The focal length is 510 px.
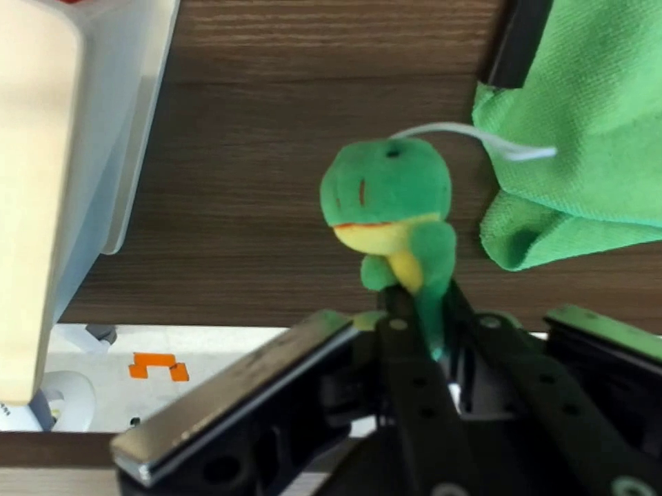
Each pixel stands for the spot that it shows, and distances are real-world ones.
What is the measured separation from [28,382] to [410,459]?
16.4cm

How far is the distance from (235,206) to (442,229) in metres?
0.150

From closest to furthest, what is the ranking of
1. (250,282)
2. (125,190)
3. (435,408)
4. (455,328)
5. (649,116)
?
(435,408)
(455,328)
(649,116)
(125,190)
(250,282)

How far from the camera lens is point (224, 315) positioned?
0.311m

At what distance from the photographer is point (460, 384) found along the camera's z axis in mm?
135

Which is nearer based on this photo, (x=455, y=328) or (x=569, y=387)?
(x=569, y=387)

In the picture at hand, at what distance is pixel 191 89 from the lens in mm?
237

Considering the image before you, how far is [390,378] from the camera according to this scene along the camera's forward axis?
9.7cm

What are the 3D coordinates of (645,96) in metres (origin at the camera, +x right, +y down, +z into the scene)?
(0.136, -0.065, 0.217)

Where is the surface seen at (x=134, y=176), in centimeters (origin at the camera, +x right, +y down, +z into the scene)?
(-9.8, -3.6, 25.3)

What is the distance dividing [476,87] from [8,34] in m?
0.183

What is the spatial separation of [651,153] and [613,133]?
0.080 ft

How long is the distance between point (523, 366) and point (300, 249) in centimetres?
19.4

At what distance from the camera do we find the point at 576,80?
217mm

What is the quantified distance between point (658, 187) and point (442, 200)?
15.6cm

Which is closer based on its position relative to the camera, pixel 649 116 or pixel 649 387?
pixel 649 387

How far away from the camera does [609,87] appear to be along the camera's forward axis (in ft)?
0.697

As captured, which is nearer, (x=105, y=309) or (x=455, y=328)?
(x=455, y=328)

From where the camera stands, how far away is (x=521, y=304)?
11.86 inches

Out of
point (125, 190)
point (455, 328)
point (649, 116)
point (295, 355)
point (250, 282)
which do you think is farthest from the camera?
point (250, 282)

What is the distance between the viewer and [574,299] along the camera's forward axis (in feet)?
0.979

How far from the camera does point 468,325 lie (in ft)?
0.417

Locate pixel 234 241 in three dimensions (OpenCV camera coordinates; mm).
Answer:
(-54, -4, 282)
